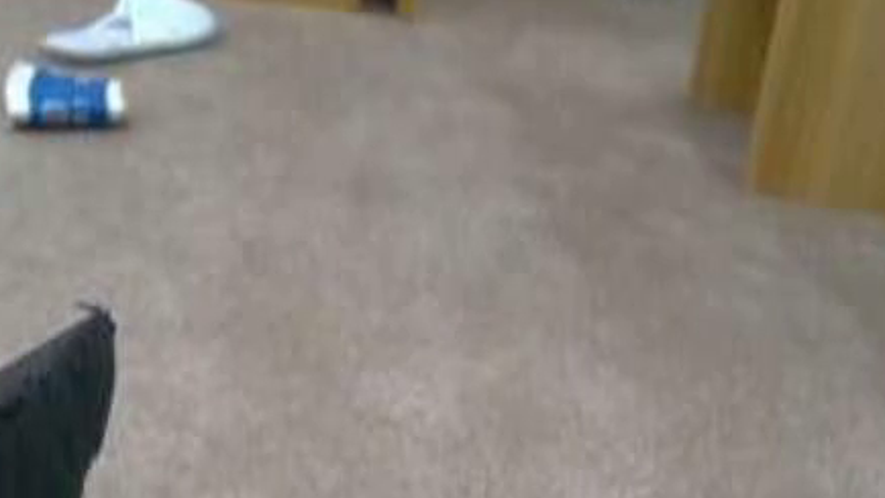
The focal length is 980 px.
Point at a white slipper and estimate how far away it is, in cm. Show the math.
Pixel: (155, 21)
Edge pixels: (53, 31), (206, 6)
Apparent size = √((206 - 53)² + (31 - 6)²) = 155 px
True size ≈ 20.0 cm
Distance from the camera = focal length × true size / apparent size = 980 × 20.0 / 155 = 126.5 cm
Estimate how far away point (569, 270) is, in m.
0.948
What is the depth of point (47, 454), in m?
0.091
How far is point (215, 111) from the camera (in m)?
1.129
